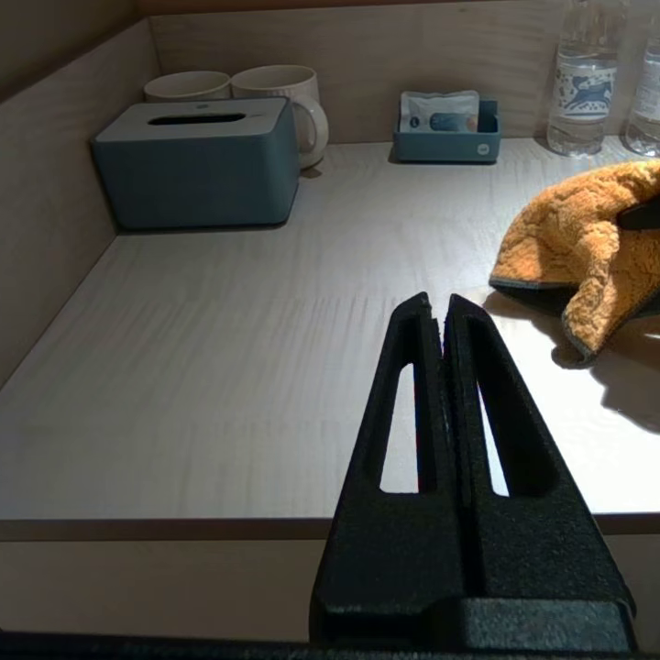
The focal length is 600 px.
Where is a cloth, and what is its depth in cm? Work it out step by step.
Pixel: (603, 239)
Opposite edges: (587, 172), (637, 315)
Apparent size = √((637 − 587)² + (315 − 172)²) = 151 px
Physical size ≈ 9.9 cm
Distance from the camera = focal length × physical size / apparent size = 600 × 9.9 / 151 = 39.3 cm
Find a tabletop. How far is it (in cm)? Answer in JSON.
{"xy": [209, 366], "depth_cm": 41.2}
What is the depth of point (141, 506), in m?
0.32
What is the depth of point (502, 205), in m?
0.58
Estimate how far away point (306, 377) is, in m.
0.40
